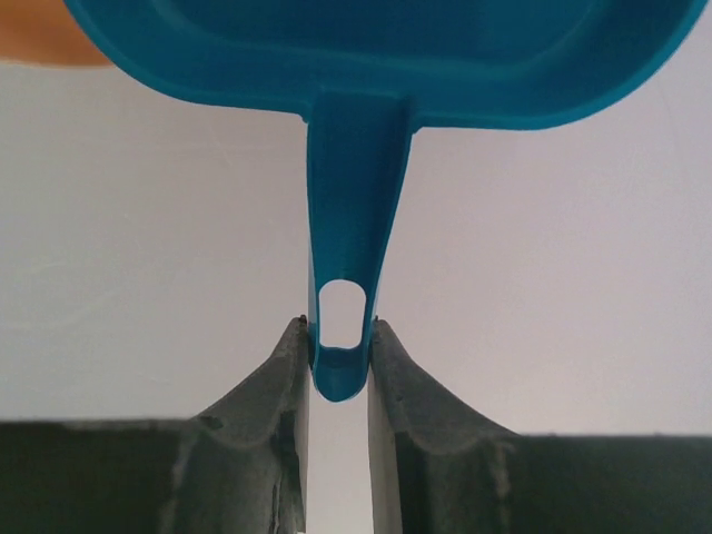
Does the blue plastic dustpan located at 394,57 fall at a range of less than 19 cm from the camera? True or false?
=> True.
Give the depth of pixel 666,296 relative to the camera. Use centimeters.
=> 25.3
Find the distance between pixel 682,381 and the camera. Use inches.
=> 10.1
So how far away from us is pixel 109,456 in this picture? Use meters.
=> 0.031
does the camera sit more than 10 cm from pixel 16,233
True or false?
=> True.
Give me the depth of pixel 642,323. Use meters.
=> 0.255
